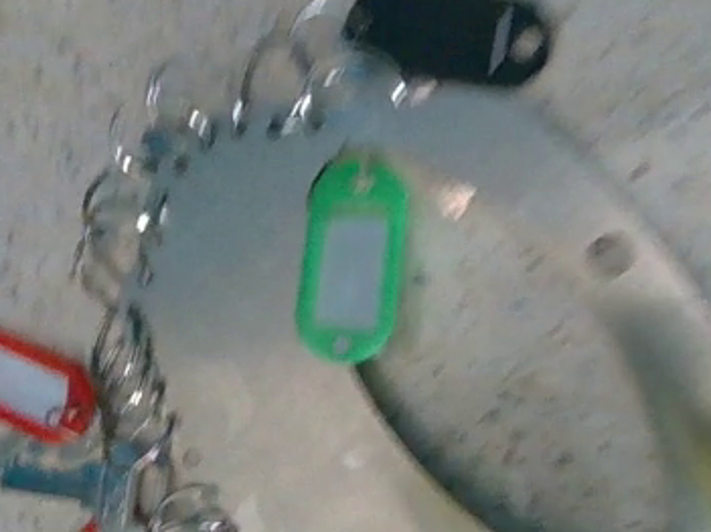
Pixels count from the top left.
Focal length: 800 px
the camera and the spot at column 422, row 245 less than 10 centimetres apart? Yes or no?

No

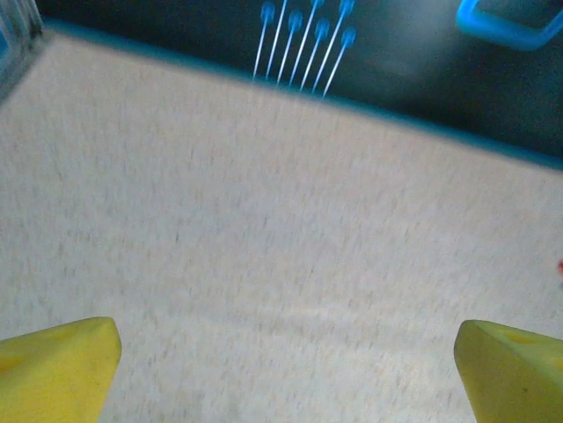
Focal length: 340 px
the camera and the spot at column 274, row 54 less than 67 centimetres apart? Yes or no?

Yes

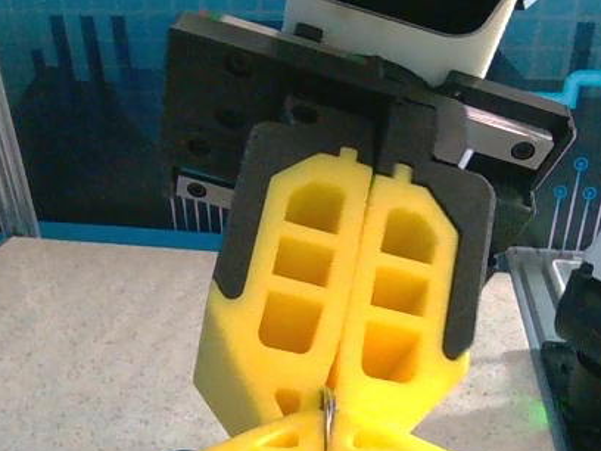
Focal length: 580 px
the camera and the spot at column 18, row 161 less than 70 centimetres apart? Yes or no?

No

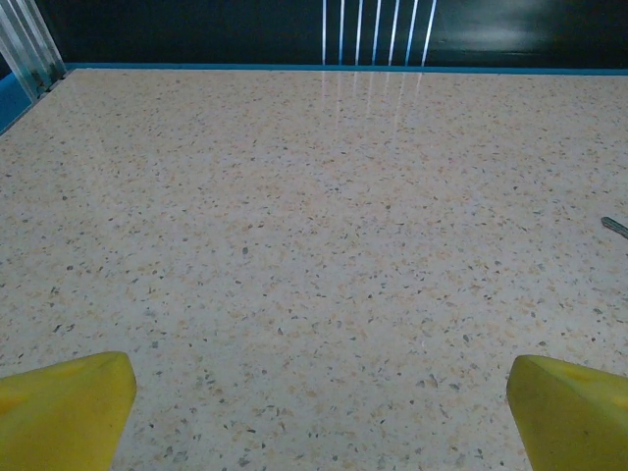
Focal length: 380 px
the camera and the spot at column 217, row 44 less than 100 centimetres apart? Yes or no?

Yes

